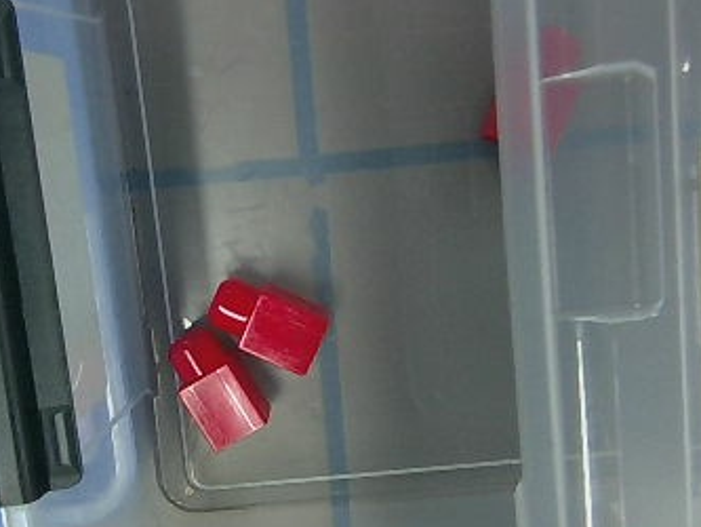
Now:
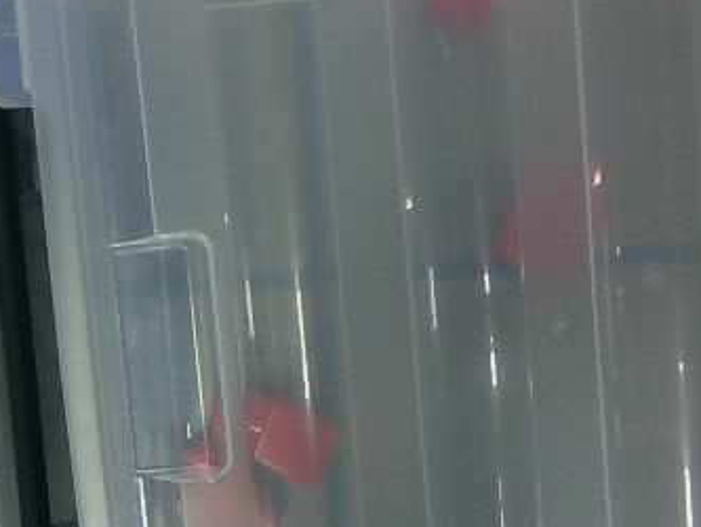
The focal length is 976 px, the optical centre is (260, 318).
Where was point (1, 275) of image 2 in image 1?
out of view
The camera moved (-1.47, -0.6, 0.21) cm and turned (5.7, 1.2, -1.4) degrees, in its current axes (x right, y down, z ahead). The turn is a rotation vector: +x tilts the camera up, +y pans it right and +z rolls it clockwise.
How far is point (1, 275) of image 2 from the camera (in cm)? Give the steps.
In image 1: out of view, so can't triangulate
Depth by eye ≈ 32.1 cm
